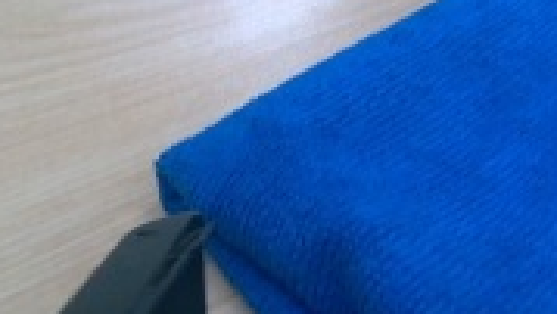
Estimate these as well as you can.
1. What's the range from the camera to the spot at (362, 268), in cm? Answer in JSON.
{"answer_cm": 12.4}
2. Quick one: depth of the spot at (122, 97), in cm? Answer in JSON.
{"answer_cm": 19.2}
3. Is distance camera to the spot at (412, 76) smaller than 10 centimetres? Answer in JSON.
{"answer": false}
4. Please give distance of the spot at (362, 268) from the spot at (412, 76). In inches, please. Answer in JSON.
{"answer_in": 2.3}
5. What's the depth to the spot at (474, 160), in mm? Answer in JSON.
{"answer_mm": 153}
